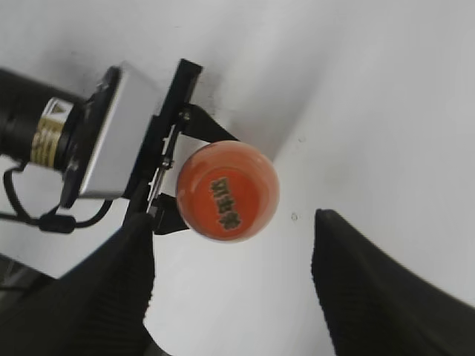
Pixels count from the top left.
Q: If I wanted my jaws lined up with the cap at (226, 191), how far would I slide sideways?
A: That's 3 mm left.
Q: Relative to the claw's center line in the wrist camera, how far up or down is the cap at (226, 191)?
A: Estimate: 4 mm up.
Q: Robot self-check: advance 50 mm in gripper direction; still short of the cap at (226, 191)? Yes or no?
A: no
